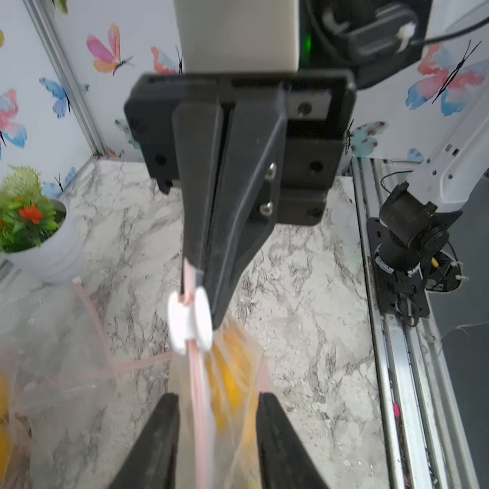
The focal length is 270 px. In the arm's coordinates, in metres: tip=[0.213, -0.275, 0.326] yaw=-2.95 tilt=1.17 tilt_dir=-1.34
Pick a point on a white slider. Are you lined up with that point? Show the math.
White slider: at (190, 321)
Spot straight below the gripper: (236, 469)
Gap right in the picture ≈ -0.004 m
Gap up in the picture ≈ 0.015 m
Picture right, in the arm's axes = (cos(yaw), sin(yaw)) = (cos(-2.95), sin(-2.95)) = (-0.982, -0.190)
Picture up, in the arm's axes = (-sin(yaw), cos(yaw)) = (0.190, -0.982)
Move = gap right · picture right + gap up · picture up = -0.004 · (-0.982, -0.190) + 0.015 · (0.190, -0.982) = (0.007, -0.014) m
Target = tip + move = (0.213, -0.275) + (0.007, -0.014) = (0.220, -0.289) m
Length of the move = √(0.007² + (-0.014)²) = 0.016 m
Lined up (within 0.02 m)? 0.016 < 0.02, so yes
